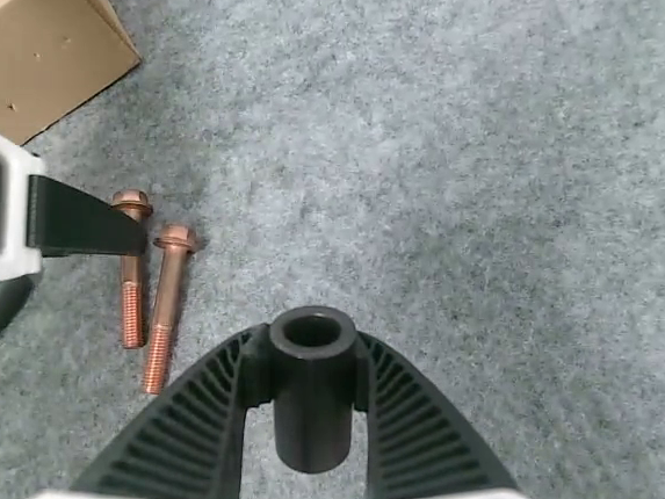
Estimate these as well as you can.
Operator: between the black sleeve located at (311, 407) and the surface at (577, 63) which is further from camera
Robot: the surface at (577, 63)
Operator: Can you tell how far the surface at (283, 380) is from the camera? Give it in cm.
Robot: about 11.5 cm
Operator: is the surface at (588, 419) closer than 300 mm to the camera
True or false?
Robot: true
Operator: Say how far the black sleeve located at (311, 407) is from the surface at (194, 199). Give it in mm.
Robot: about 169 mm
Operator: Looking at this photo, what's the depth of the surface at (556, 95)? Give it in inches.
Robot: about 9.2 in
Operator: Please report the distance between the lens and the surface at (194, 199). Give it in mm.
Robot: about 262 mm
